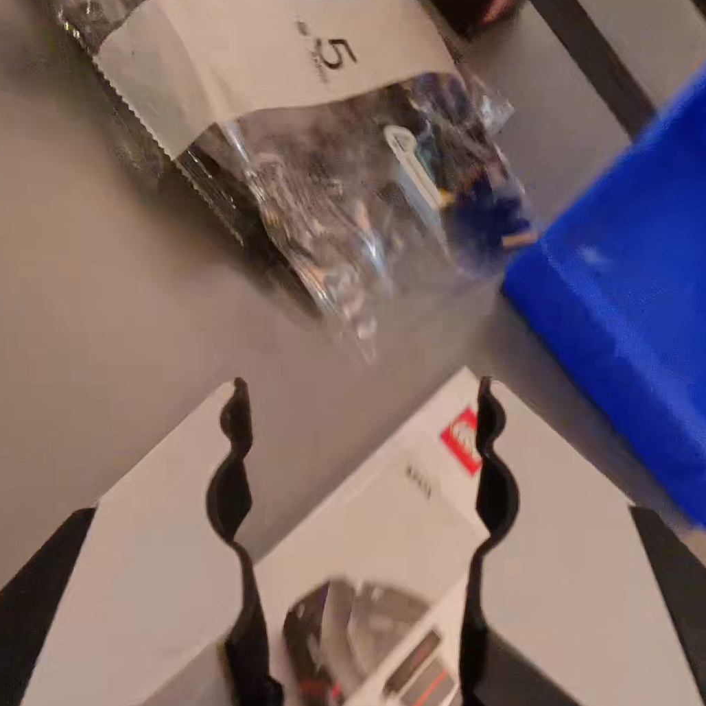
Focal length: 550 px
Input: Which is the more distant of the spot at 645,433 and the spot at 321,578?
Output: the spot at 645,433
Input: How far apart are the spot at 321,578 and the spot at 359,33 in real space, point to point, in cm?
Output: approximately 22.9 centimeters
Input: What is the depth separation between the spot at 242,166 and the spot at 618,278, the farther of the two, in cm?
Output: approximately 12.3 centimeters
Input: what depth is the spot at 359,33 at
(Unit: cm)
Output: approximately 26.1 centimeters
